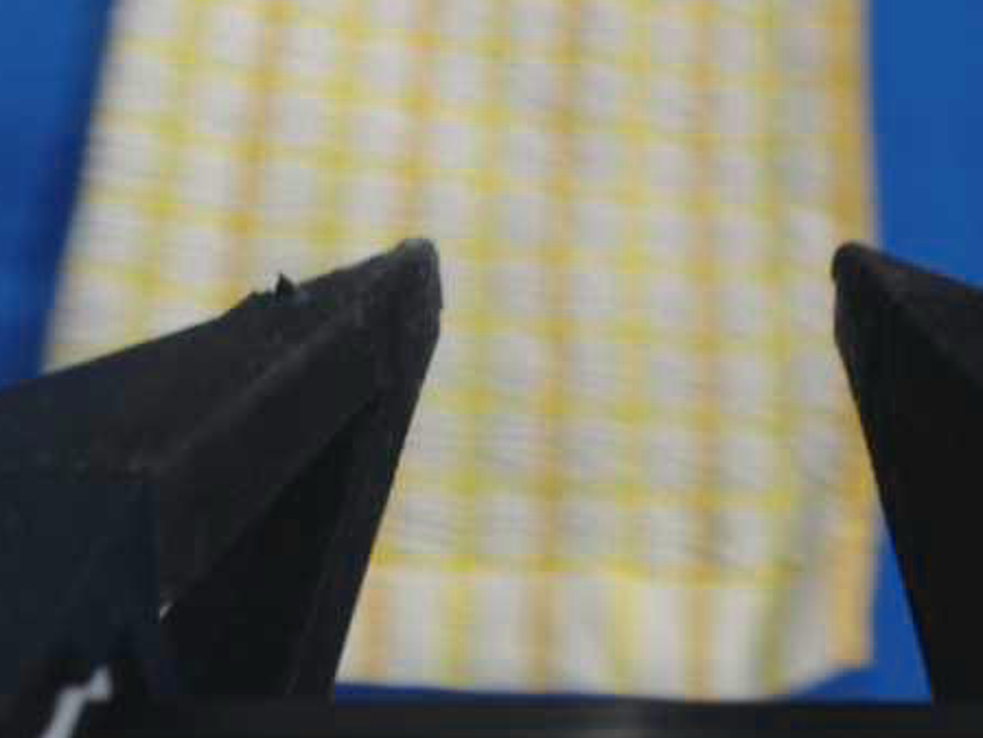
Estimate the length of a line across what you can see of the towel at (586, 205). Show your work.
Actual size: about 13.9 cm
Endpoints: (77, 205), (865, 205)
Apparent size = 865 - 77 = 788 px
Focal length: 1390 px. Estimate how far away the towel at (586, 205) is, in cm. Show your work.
Depth = focal length * actual size / apparent size = 1390 * 13.9 / 788 = 24.5 cm
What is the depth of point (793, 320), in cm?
25.1
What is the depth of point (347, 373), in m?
0.121
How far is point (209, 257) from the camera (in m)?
0.228
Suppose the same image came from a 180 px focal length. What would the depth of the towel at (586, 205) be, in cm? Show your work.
Depth = focal length * actual size / apparent size = 180 * 13.9 / 788 = 3.2 cm
